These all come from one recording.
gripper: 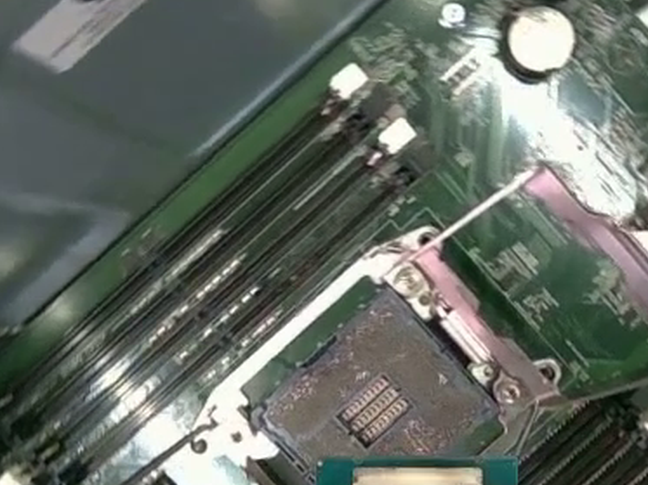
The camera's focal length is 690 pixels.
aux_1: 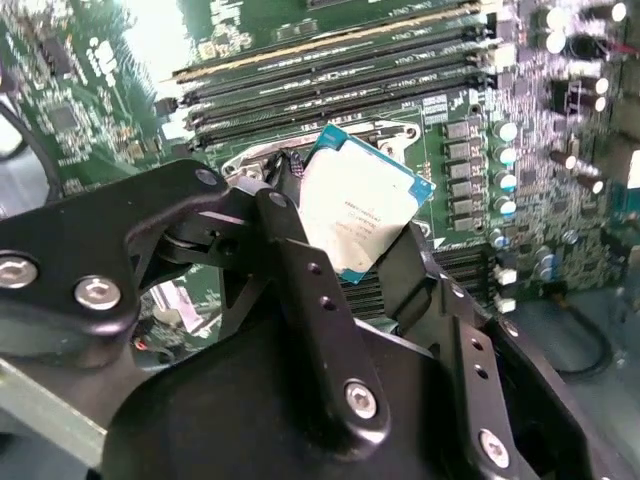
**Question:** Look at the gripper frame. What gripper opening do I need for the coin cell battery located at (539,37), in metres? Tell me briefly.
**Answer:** To fit around the coin cell battery located at (539,37), the fingers should spread 0.023 meters.

